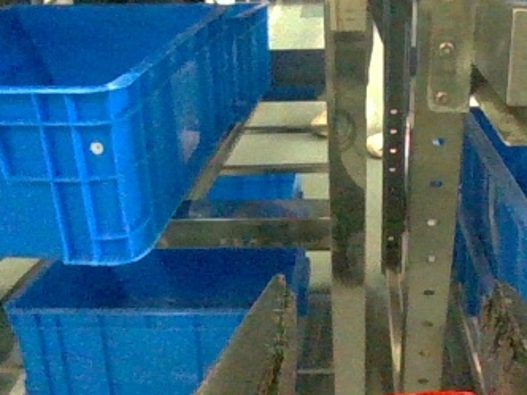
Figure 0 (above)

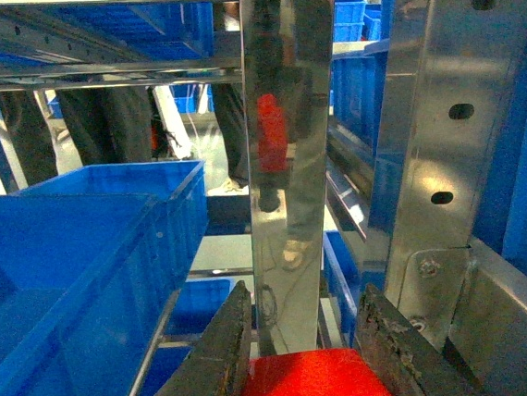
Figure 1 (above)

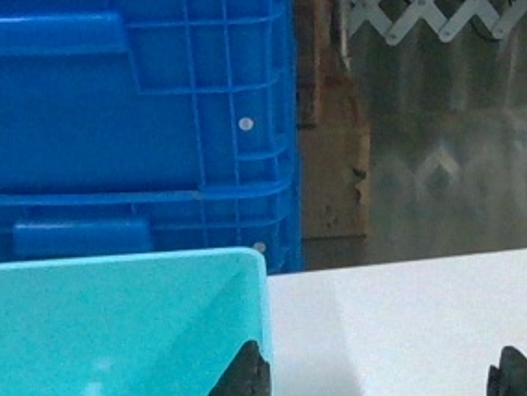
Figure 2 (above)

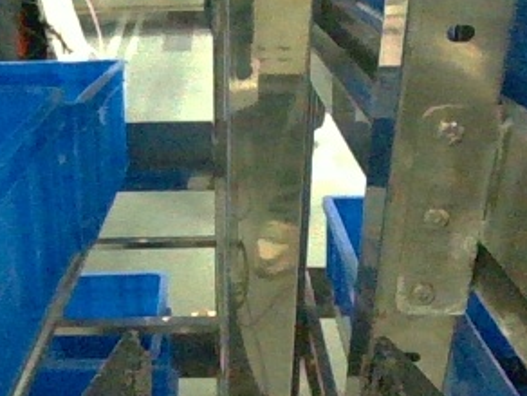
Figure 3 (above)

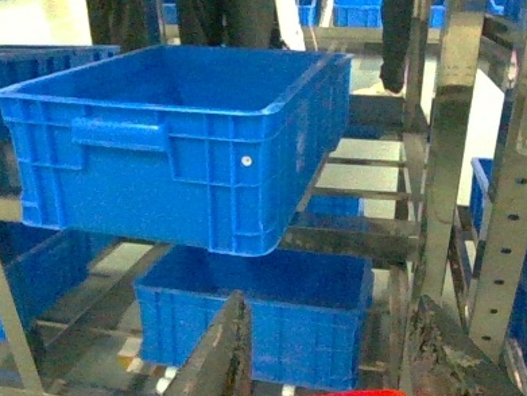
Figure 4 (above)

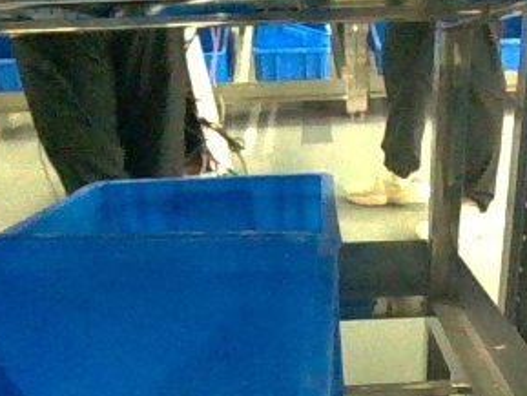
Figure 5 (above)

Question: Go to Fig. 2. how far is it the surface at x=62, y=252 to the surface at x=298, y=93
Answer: Around 47.1 cm

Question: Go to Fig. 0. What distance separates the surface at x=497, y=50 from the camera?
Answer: Around 49.0 cm

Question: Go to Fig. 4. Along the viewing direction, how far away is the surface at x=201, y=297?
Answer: Around 97.9 cm

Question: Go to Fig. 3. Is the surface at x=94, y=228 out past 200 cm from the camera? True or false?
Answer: False

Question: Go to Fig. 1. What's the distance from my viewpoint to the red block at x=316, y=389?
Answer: Around 7.1 cm

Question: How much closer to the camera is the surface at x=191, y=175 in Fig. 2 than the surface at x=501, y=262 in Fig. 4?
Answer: 13.1 cm

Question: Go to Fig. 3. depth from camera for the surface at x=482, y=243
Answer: Around 41.0 cm

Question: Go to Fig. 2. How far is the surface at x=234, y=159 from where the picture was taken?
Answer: Around 56.3 cm

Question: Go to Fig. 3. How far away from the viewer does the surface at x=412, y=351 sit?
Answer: Around 45.7 cm

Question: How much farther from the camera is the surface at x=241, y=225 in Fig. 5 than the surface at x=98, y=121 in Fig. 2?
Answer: 51.3 cm

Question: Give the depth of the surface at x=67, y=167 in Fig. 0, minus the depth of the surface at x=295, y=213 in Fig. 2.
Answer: -12.0 cm

